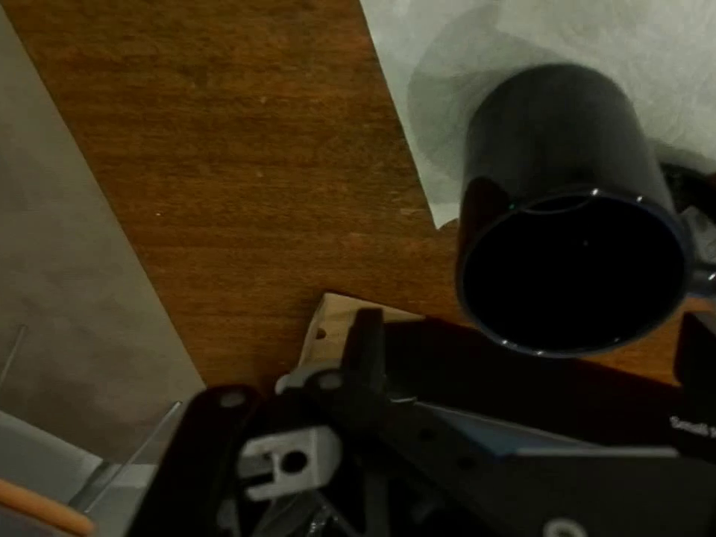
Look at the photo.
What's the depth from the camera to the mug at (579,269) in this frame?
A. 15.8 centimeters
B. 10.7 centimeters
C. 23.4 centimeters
C. 23.4 centimeters
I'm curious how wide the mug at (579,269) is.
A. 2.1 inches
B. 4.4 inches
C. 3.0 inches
B. 4.4 inches
